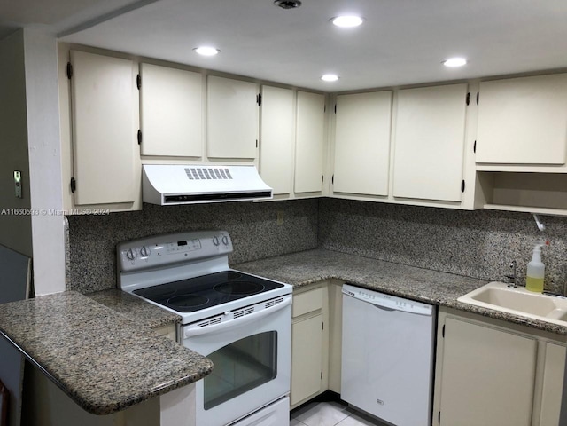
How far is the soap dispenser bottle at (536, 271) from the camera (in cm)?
252.0
